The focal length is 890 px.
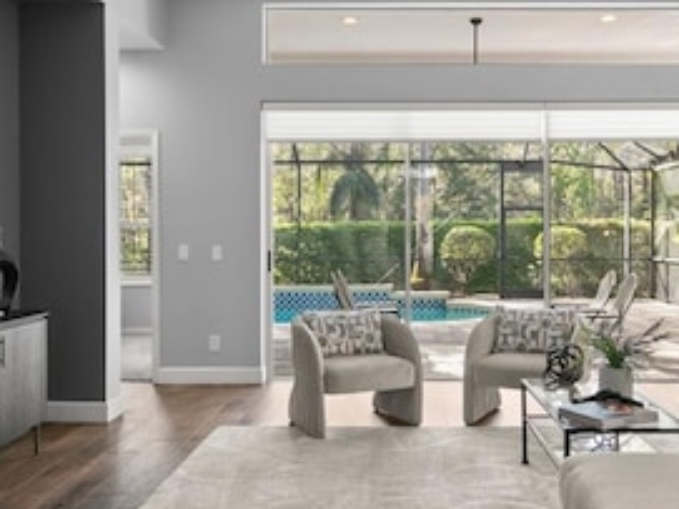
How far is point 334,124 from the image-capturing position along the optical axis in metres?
7.20

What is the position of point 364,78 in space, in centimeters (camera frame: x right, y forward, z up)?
(21, 708, 140)

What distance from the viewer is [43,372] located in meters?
5.19

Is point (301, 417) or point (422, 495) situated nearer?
point (422, 495)

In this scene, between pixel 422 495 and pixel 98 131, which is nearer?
pixel 422 495

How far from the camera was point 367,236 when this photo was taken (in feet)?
24.1

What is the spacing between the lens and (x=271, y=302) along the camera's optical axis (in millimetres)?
7300

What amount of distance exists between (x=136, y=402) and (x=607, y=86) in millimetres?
4317

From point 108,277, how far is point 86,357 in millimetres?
535

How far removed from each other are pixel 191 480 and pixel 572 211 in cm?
404

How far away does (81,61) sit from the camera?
5.95 meters

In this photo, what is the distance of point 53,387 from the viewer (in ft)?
19.7

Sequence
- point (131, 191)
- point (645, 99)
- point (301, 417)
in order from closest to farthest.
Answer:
1. point (301, 417)
2. point (645, 99)
3. point (131, 191)

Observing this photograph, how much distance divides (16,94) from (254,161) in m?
1.85

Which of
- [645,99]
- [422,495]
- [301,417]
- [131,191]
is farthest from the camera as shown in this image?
[131,191]

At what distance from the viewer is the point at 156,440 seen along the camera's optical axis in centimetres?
538

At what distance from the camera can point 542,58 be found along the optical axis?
7.01 m

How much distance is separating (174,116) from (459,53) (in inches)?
91.9

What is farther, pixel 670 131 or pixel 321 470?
pixel 670 131

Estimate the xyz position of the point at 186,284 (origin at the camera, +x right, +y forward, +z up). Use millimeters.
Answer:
(-1197, 7196, -233)

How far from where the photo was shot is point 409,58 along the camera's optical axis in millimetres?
7112

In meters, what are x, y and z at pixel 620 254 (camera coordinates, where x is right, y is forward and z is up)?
(2.32, 7.21, 0.00)

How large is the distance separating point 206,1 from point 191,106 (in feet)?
2.76
